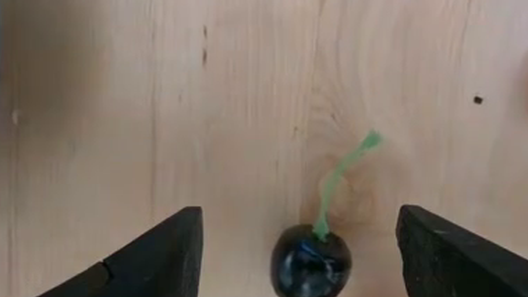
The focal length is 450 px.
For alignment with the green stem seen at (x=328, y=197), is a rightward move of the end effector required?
yes
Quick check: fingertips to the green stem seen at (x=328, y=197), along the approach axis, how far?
approx. 3.7 centimetres
